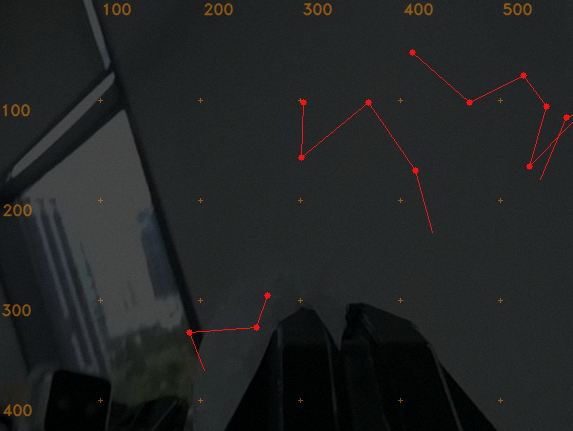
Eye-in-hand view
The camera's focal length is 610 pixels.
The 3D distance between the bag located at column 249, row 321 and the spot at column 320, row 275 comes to 1.8cm.
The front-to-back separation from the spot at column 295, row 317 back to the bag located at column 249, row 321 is 2.2cm.
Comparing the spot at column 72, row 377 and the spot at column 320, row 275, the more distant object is the spot at column 72, row 377.
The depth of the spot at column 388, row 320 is 8.6cm.
